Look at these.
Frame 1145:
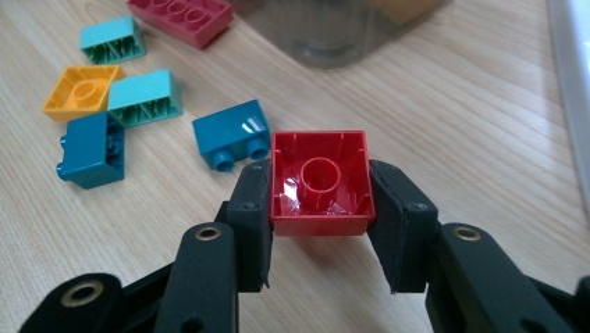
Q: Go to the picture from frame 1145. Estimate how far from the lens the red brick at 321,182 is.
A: Roughly 10.4 cm.
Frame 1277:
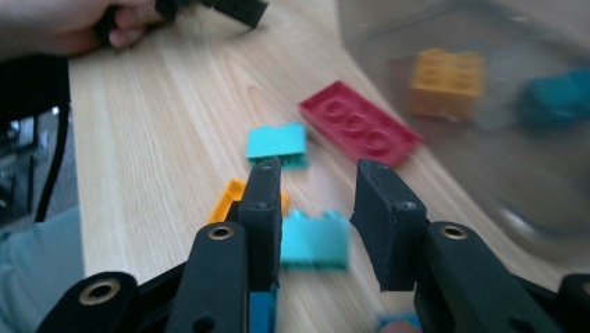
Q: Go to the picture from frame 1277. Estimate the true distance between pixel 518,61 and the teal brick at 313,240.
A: Roughly 17.2 cm.
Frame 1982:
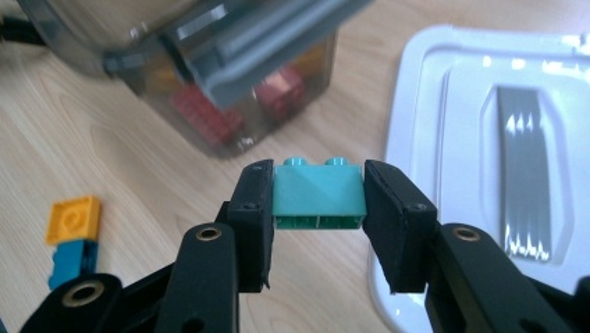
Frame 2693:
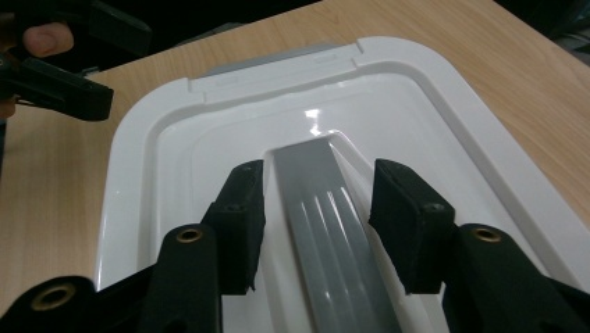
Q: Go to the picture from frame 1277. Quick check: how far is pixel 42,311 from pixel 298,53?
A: Roughly 28.3 cm.
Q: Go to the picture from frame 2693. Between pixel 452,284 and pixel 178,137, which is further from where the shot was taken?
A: Pixel 178,137.
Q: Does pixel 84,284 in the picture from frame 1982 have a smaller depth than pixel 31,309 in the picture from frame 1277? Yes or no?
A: Yes.
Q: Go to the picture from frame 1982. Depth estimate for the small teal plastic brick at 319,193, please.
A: Roughly 9.5 cm.
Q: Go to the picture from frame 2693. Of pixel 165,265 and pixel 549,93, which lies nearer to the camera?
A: Pixel 165,265.
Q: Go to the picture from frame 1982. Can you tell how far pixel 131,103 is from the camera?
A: Roughly 27.1 cm.
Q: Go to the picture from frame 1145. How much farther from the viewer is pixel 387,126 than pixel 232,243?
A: Roughly 8.0 cm.
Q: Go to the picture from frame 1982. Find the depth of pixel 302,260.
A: Roughly 19.7 cm.
